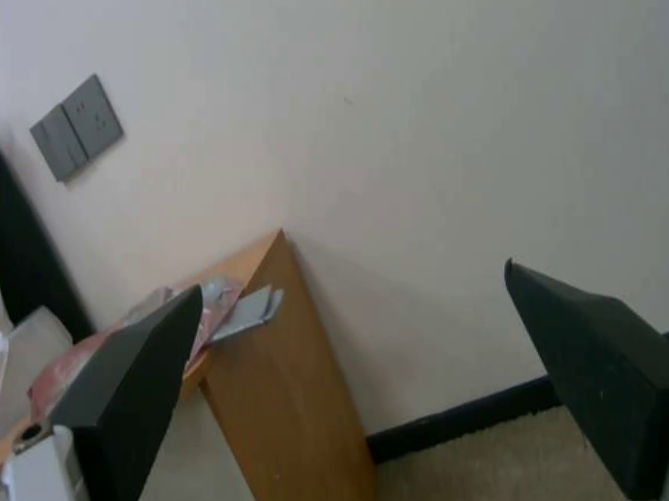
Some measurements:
the surface at (340, 156) depth value - 64 cm.
the surface at (462, 227) depth - 64 cm.
true distance the surface at (180, 5) to the surface at (195, 222) - 28 cm.
